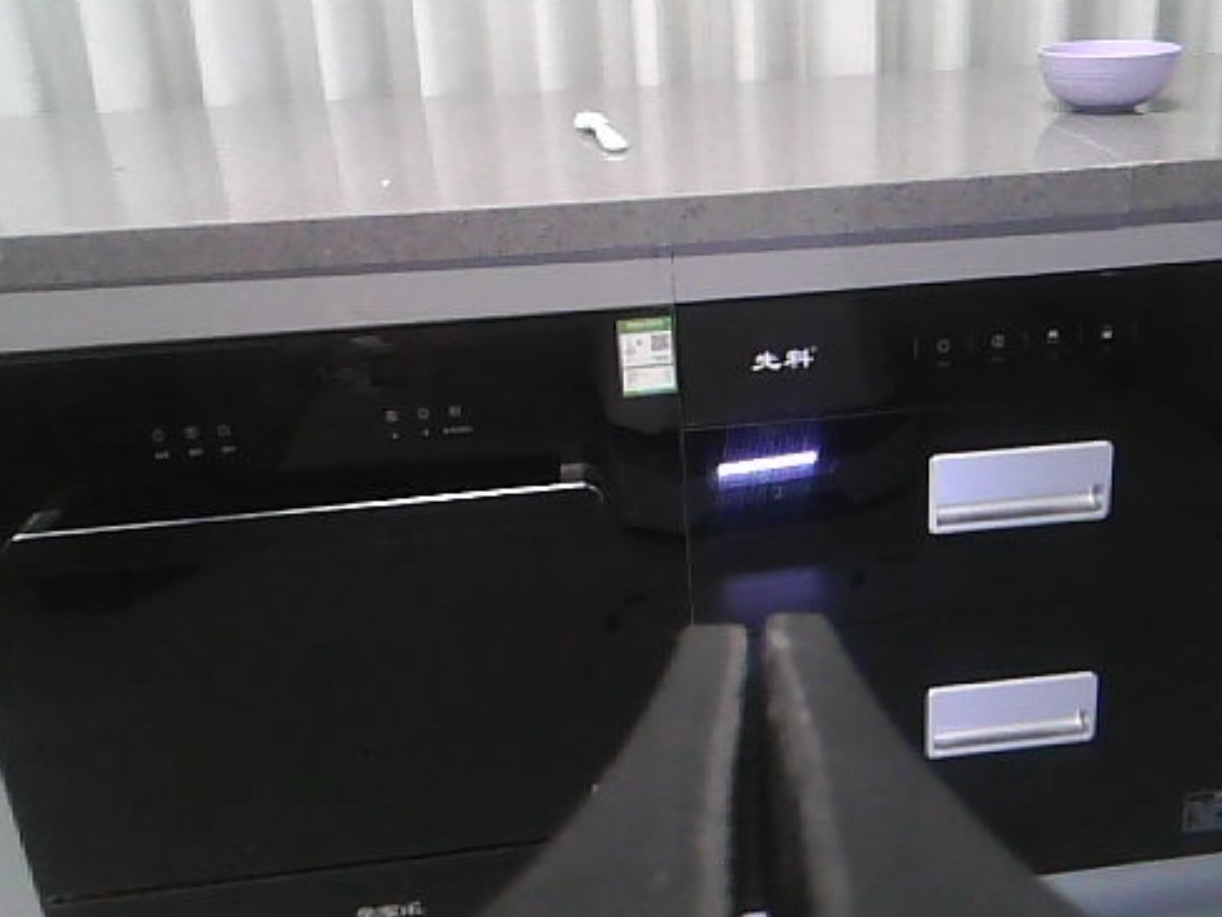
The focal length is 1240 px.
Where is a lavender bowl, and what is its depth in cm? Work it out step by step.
Location: (1093, 73)
Endpoints: (1042, 76), (1168, 76)
Size in pixels = 1168 − 1042 = 126 px
Physical size ≈ 11.4 cm
Depth = focal length × physical size ÷ size in pixels = 1240 × 11.4 ÷ 126 = 112.2 cm
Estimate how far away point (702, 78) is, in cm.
157.4
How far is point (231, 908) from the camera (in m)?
1.122
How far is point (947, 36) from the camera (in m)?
1.559
